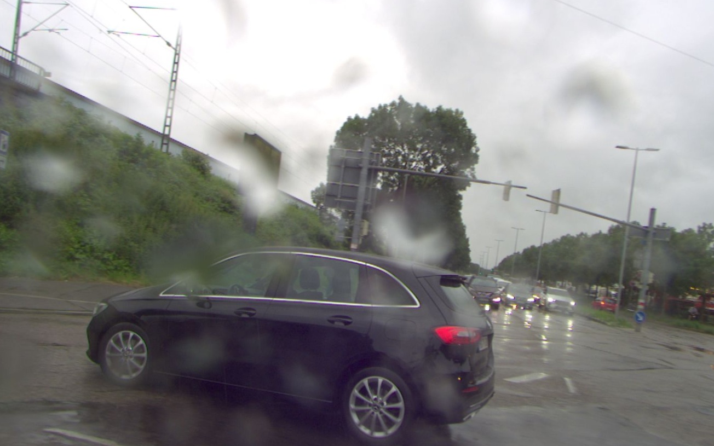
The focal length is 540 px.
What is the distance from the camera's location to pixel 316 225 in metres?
49.4

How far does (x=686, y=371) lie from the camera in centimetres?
1212

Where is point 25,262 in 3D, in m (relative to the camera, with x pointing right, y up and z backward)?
(-8.94, -1.03, -14.32)

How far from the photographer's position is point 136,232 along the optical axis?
1744cm

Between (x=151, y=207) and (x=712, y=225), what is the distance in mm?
55050

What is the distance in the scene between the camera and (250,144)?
2535 cm

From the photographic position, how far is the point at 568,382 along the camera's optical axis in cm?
882

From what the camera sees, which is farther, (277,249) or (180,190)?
(277,249)

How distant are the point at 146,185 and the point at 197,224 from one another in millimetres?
2379

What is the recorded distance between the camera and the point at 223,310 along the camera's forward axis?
192 inches

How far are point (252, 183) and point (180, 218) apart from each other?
5494 mm

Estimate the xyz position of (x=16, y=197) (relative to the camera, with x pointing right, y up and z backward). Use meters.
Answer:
(-10.20, 0.72, -16.01)

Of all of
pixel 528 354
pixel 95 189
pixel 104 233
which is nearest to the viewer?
pixel 528 354

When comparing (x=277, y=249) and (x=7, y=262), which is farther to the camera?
(x=277, y=249)

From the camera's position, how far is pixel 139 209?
18.9 meters

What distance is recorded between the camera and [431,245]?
250ft

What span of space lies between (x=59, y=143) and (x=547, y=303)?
3025cm

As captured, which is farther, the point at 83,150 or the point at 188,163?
the point at 188,163

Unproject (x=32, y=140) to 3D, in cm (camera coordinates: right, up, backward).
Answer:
(-1101, 268, -1830)

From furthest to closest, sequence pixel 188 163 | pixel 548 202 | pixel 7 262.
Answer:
1. pixel 188 163
2. pixel 548 202
3. pixel 7 262

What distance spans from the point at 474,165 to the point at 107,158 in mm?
27721

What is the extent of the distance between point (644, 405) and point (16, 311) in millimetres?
10709

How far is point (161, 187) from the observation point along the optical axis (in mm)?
20445
